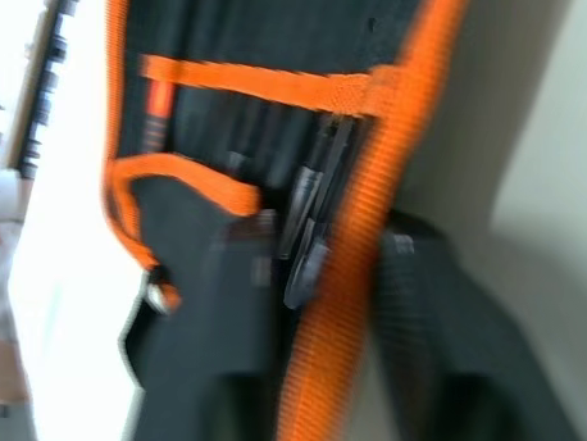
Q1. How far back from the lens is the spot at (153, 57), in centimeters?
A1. 21.0 centimeters

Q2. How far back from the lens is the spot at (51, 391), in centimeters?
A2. 37.8 centimeters

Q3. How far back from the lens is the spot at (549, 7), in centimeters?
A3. 9.4 centimeters

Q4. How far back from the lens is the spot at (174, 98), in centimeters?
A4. 20.3 centimeters

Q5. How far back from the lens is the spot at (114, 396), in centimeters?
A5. 26.9 centimeters

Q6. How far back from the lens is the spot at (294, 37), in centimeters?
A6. 13.9 centimeters

